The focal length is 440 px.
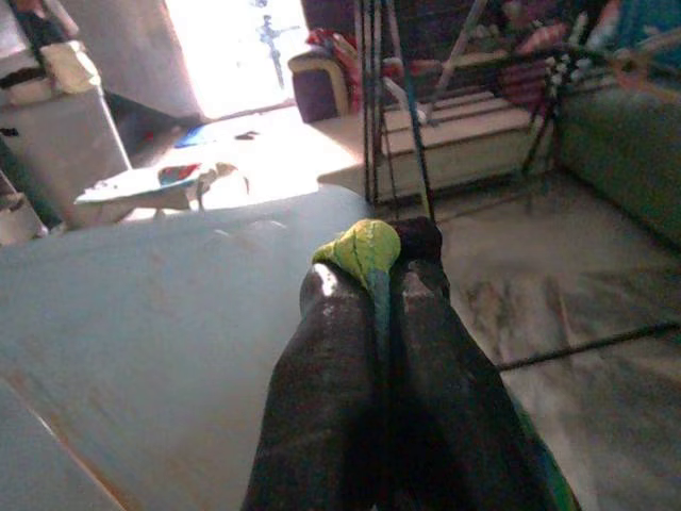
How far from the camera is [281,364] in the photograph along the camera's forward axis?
0.211 ft

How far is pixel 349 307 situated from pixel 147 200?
127.9cm

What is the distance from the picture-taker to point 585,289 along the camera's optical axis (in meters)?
1.048

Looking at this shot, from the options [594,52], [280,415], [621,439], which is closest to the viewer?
[280,415]

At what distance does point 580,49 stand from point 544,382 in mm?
774

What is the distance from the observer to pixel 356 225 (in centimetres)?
8.6

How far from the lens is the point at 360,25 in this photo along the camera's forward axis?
97.0 cm

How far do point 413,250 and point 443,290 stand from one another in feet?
0.037

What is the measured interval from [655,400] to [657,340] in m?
0.147

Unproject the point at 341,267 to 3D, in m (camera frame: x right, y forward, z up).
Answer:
(0.000, 0.084, -0.003)

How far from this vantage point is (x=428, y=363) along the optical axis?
2.43 inches

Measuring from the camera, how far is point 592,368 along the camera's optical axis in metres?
0.878

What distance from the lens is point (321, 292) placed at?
0.075m

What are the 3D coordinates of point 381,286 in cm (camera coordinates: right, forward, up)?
(0.7, 7.7, -0.6)

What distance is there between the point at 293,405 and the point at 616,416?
37.59 inches

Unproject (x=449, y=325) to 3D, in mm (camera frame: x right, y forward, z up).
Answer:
(17, 68, -11)

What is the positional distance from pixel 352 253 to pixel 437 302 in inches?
0.72

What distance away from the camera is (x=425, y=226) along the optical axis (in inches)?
3.69

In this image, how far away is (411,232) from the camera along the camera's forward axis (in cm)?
9.0

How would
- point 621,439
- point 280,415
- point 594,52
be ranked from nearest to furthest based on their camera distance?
1. point 280,415
2. point 621,439
3. point 594,52

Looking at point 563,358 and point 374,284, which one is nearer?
point 374,284

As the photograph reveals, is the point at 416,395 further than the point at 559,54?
No

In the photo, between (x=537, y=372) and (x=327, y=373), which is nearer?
(x=327, y=373)
